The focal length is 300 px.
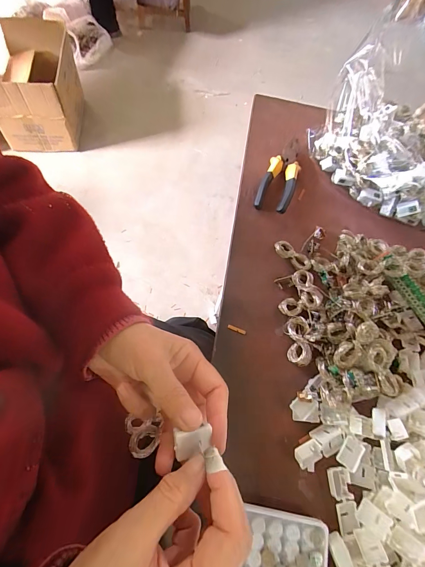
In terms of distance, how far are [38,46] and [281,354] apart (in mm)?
1782

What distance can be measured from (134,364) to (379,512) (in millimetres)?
261

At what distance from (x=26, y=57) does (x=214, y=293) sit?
1.320m

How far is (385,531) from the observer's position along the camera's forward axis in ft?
0.876

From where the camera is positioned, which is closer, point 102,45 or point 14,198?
point 14,198

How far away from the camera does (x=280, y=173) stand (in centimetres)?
44.2

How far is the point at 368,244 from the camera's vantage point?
1.318 ft

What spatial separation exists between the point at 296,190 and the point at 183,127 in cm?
136.2

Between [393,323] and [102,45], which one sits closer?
[393,323]

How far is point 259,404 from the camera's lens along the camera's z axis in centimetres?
32.2

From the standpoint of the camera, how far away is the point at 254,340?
0.350 m

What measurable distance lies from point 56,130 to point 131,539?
1.475 meters

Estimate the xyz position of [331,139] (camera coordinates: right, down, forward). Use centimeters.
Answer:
(17.5, -21.2, 44.2)

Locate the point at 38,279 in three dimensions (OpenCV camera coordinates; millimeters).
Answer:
(-138, -3, 238)

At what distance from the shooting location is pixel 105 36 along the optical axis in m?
1.633

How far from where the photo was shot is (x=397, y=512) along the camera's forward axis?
270 mm

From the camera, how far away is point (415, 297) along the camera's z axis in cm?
36.8

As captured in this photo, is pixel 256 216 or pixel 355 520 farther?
pixel 256 216

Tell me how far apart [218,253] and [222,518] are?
3.545ft

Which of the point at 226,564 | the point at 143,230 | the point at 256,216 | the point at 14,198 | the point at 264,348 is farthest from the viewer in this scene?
the point at 143,230

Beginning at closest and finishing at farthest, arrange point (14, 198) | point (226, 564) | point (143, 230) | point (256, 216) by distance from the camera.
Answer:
point (226, 564) → point (14, 198) → point (256, 216) → point (143, 230)

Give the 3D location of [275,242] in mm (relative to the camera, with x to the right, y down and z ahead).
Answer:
(85, -56, 405)

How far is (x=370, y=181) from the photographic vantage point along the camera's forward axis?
406 mm
